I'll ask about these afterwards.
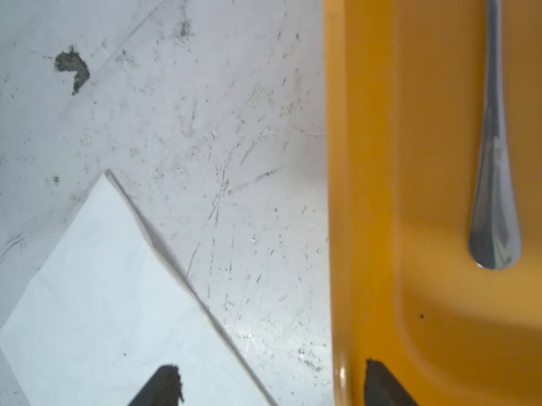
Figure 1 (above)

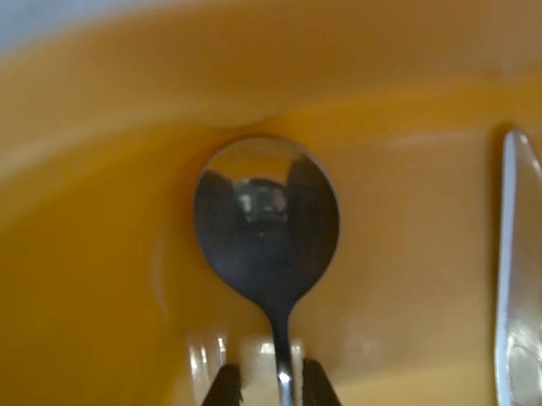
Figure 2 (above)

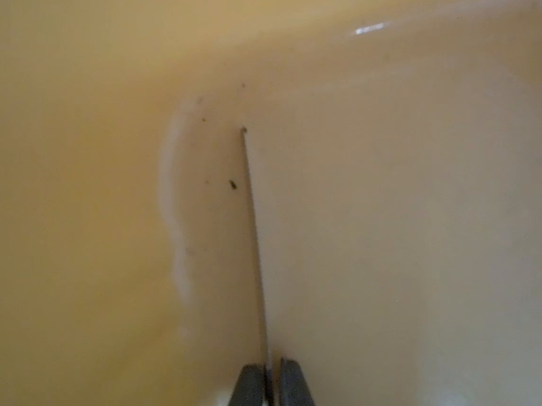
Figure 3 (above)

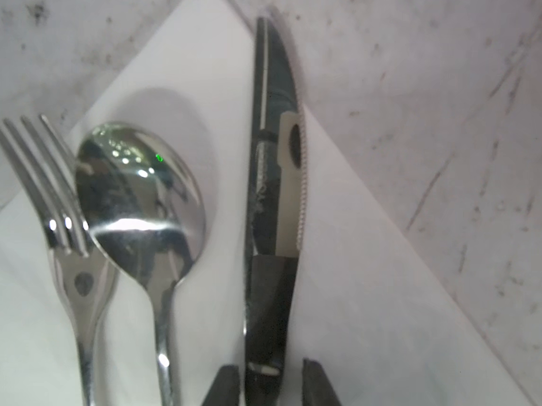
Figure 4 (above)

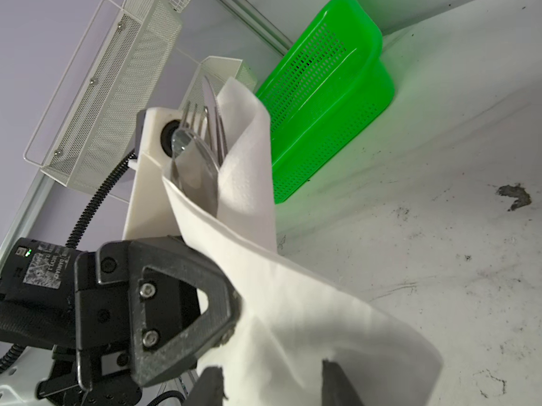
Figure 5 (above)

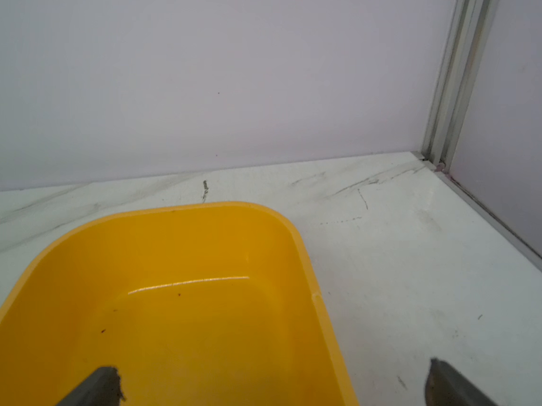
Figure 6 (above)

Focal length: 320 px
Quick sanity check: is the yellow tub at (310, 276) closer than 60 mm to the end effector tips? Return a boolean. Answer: false
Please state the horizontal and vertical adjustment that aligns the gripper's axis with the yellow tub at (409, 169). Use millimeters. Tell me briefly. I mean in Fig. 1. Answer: Shift it 62 mm right and 36 mm up.
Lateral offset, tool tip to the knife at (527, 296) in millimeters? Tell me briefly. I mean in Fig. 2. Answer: 72 mm right, more or less.
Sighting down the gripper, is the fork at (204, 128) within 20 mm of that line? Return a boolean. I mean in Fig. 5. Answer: false
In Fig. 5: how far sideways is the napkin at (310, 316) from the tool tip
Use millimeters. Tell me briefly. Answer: Approximately 13 mm right.
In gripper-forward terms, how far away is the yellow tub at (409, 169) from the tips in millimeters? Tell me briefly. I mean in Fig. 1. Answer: Around 65 mm forward.
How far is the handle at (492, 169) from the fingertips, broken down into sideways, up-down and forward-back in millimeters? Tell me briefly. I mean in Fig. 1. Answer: Shift 89 mm right, 41 mm up and 54 mm forward.
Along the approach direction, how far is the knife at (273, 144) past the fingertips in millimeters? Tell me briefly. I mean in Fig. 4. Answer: Roughly 21 mm ahead of the tips.
